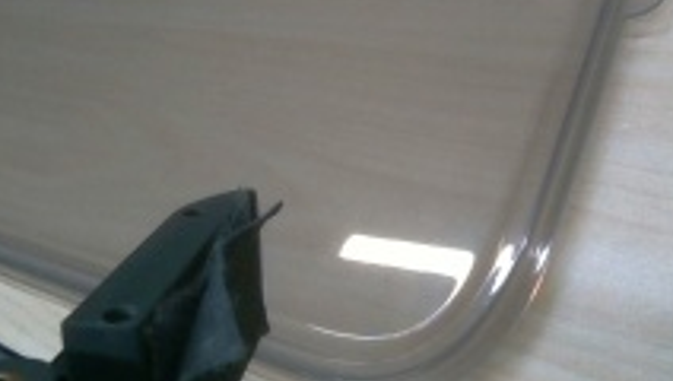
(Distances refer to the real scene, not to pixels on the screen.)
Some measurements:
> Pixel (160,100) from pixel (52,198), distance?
0.046 m
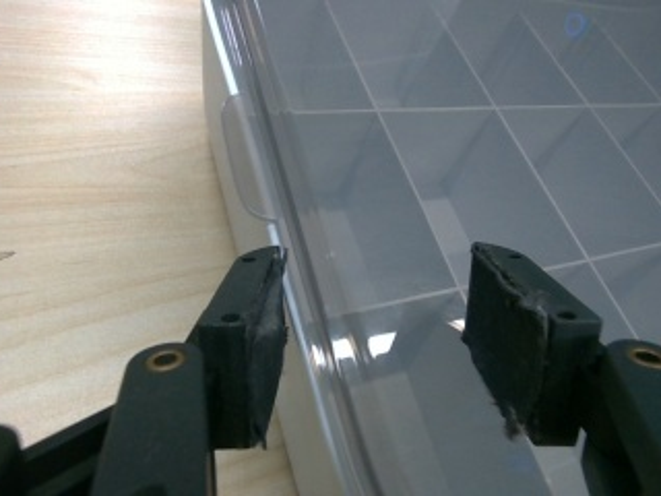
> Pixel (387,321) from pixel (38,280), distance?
0.131 m
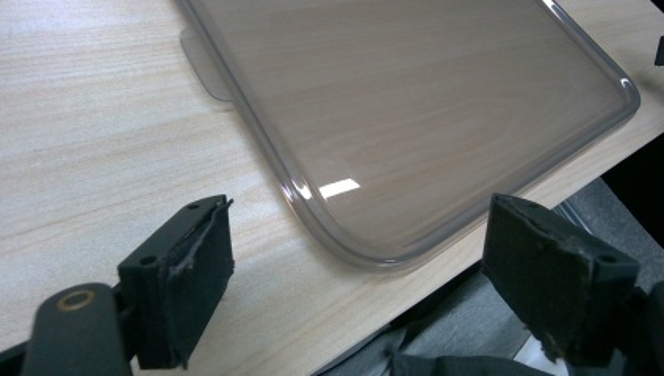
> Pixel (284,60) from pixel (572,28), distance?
0.305 m
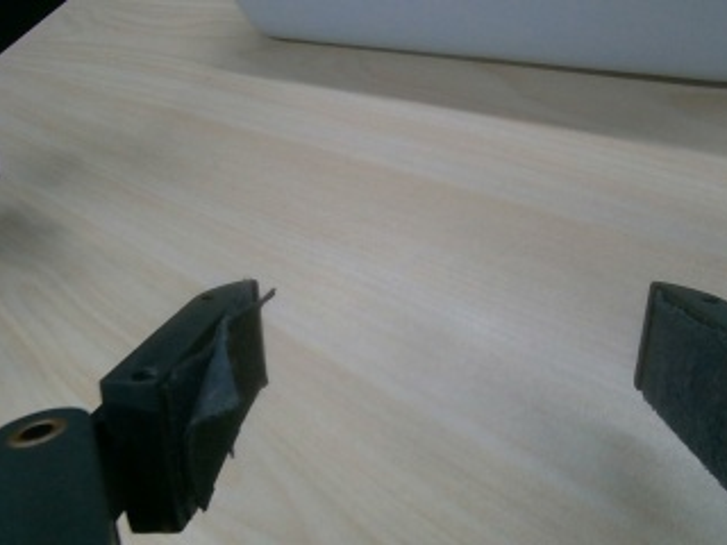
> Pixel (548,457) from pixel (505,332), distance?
0.039 m
